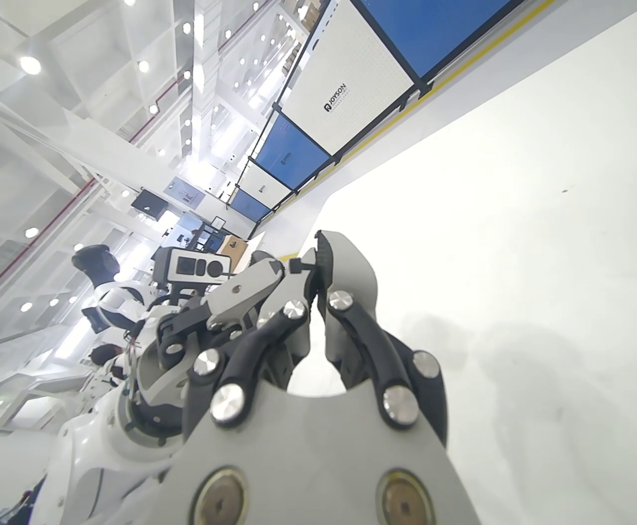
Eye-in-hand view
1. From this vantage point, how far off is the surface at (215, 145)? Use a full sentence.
The estimated depth of the surface at (215, 145) from the camera is 515.6 centimeters.
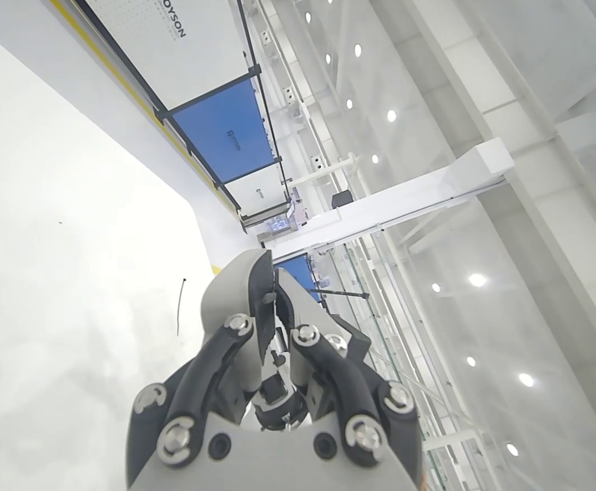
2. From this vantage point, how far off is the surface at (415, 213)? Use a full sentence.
The estimated depth of the surface at (415, 213) from the camera is 324.8 centimeters.
